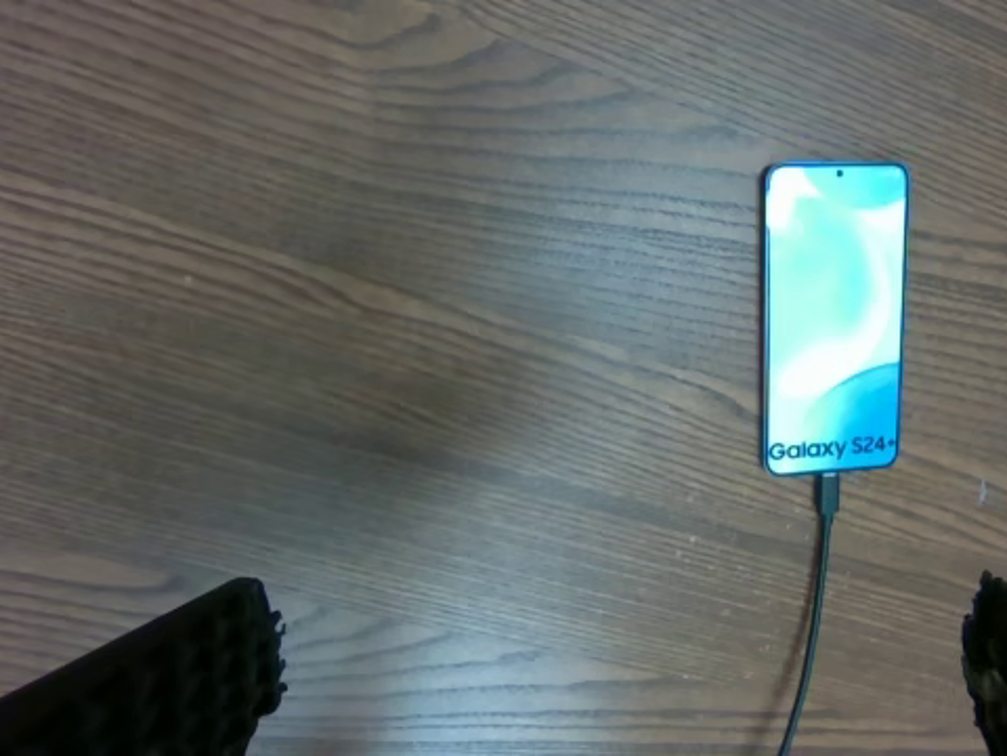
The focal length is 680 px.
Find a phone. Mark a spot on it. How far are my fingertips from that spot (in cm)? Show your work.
Where the fingertips would meet: at (596, 620), depth: about 9.5 cm
Phone: at (838, 202), depth: about 33.5 cm
Ahead = object depth - fingertip depth = 33.5 - 9.5 = 24.0 cm
Right of the fingertips: about 11.6 cm
Down from the fingertips: about -12.1 cm
Distance = sqrt(ahead^2 + right^2 + down^2) = sqrt(24.0^2 + 11.6^2 + (-12.1)^2) = 29.3 cm
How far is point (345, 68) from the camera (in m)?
0.299
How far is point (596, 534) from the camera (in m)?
0.354
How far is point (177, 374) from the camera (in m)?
0.309
